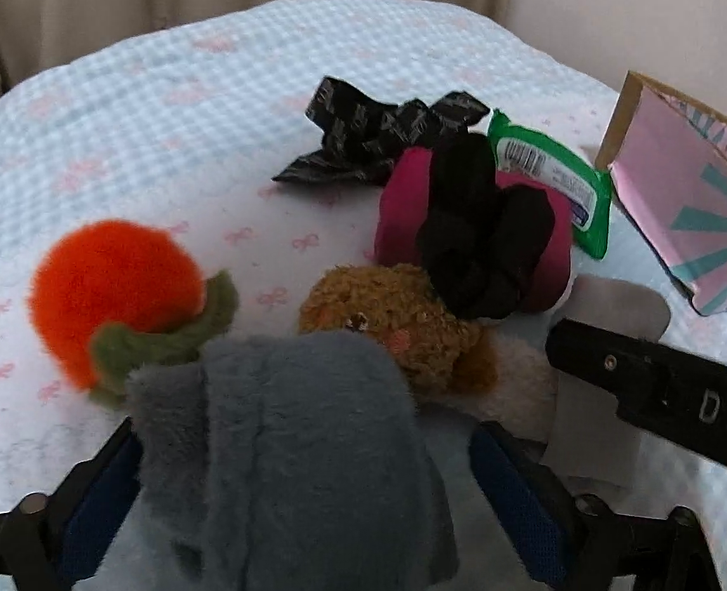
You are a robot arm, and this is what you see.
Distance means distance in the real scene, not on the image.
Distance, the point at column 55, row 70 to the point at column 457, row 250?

About 487 mm, straight-line.

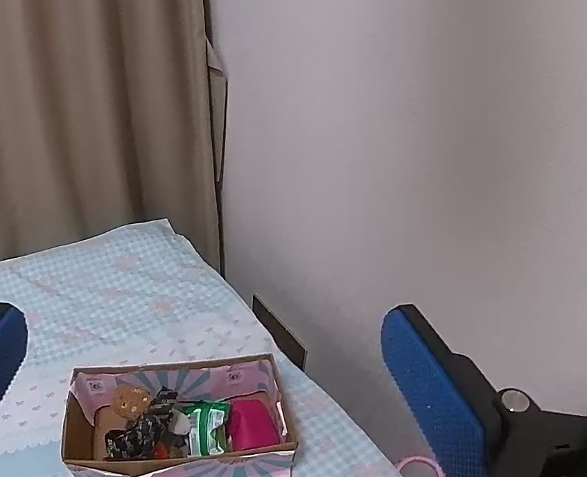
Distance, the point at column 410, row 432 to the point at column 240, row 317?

About 404 mm, straight-line.

